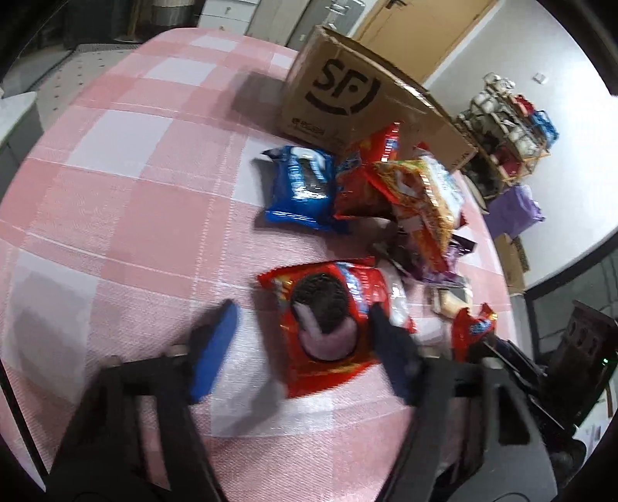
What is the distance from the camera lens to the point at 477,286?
0.836 feet

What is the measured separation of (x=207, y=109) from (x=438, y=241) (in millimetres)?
223

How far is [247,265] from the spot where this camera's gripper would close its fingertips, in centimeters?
4.0

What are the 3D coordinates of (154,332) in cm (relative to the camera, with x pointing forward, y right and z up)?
(9.7, -7.6, -4.6)

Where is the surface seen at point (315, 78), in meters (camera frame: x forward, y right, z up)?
(0.153, 0.010, 0.127)

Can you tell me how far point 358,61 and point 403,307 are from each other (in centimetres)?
18.2

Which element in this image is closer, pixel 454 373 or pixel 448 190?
pixel 454 373

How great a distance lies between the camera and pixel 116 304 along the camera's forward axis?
93 mm

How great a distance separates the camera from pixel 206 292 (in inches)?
4.74

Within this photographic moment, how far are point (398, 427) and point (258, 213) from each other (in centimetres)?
18.8

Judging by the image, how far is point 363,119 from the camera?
0.182m

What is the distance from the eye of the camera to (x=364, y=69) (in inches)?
5.55

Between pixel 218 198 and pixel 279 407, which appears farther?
pixel 218 198

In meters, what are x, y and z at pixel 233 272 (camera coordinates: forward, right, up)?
(0.133, -0.040, -0.018)

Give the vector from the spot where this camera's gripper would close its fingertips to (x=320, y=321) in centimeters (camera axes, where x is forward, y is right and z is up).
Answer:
(-2.9, 0.8, 0.0)

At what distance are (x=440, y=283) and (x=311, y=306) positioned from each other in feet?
0.360

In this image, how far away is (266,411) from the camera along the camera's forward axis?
0.102 meters

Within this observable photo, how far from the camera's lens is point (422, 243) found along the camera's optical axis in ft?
0.445

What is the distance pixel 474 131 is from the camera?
1271 mm

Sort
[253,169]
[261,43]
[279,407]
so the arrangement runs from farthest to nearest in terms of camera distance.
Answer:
[261,43], [253,169], [279,407]

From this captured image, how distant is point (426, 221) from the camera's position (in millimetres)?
131

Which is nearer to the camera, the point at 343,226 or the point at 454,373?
the point at 454,373

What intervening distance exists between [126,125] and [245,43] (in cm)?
32.9

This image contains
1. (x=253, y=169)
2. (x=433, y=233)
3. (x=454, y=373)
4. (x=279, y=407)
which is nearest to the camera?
(x=454, y=373)

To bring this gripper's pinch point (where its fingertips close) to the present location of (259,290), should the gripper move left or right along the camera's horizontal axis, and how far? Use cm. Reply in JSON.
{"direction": "left", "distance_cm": 2.5}

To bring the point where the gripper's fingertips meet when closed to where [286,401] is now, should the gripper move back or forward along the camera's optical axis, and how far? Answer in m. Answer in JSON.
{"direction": "back", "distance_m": 0.021}

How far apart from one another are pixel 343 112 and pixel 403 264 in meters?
0.133
